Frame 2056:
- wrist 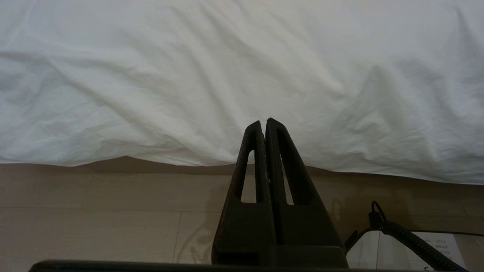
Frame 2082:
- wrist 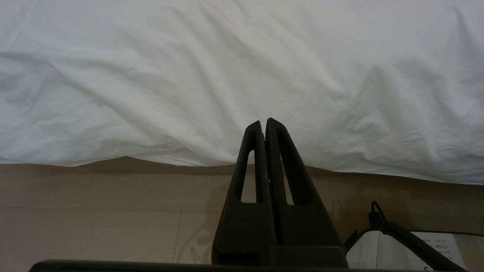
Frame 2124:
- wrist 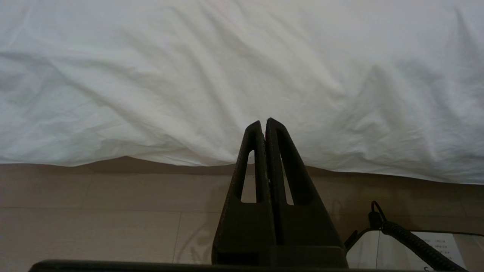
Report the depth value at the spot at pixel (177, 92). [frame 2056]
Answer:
35.4 cm.
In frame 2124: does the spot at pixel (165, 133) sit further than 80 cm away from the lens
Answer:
No.
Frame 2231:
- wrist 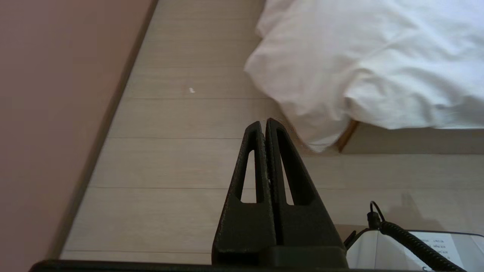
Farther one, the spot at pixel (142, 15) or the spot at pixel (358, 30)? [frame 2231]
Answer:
The spot at pixel (142, 15) lies farther out.
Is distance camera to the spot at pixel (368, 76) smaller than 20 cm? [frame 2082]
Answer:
No.
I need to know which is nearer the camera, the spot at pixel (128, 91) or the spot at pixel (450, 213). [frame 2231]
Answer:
The nearer one is the spot at pixel (450, 213).
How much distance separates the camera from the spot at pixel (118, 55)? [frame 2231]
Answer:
Depth: 102.1 cm.
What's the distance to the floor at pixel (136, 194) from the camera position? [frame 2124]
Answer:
The depth is 81.9 cm.
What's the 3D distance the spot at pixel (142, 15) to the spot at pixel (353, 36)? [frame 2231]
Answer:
Estimated: 117.4 cm.
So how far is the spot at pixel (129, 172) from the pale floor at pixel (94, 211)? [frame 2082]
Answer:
approx 16.1 cm
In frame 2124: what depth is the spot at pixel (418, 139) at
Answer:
37.1 cm from the camera.
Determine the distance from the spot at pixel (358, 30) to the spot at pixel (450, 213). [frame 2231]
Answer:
70.8 cm or so.
